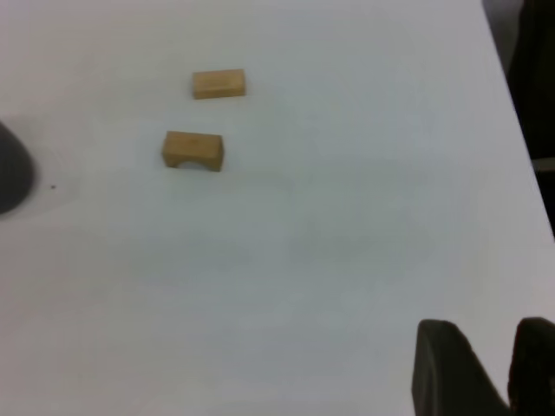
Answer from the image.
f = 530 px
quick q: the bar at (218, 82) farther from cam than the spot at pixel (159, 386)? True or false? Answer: True
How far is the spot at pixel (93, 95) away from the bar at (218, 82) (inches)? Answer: 5.9
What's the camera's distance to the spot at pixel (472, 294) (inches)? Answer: 19.6
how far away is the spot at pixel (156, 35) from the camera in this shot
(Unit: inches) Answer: 26.4
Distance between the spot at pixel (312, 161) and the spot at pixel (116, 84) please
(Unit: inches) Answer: 10.1
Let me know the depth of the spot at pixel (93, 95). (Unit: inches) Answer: 24.7
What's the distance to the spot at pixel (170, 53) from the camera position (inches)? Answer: 25.8
